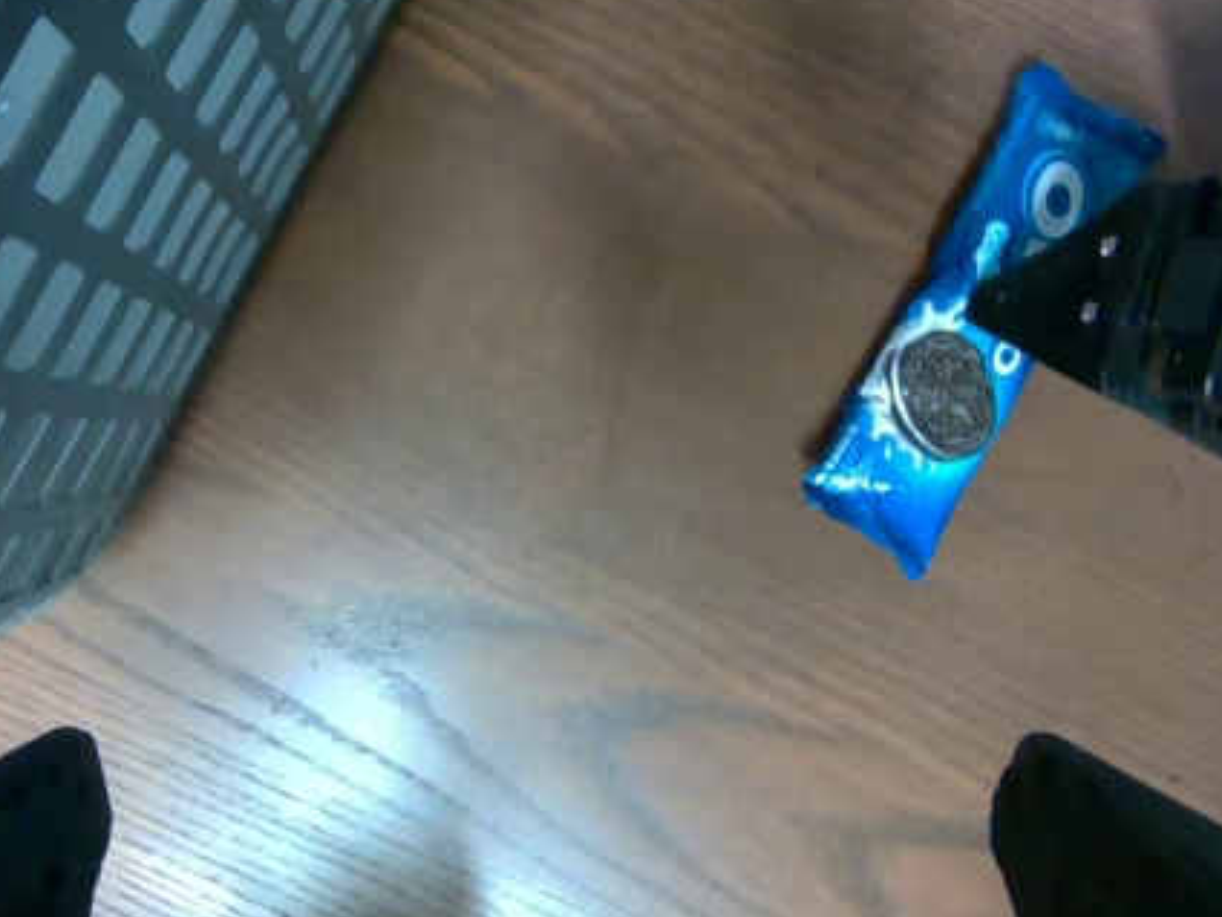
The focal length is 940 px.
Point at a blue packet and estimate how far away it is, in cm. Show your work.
Position in the image: (932, 399)
Endpoints: (857, 527), (1096, 106)
Size in the image = √((1096 - 857)² + (527 - 106)²) = 484 px
Actual size ≈ 19.2 cm
Depth = focal length × actual size / size in the image = 940 × 19.2 / 484 = 37.3 cm
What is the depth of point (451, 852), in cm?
35.8
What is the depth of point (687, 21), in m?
0.377
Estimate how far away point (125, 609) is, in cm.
35.8
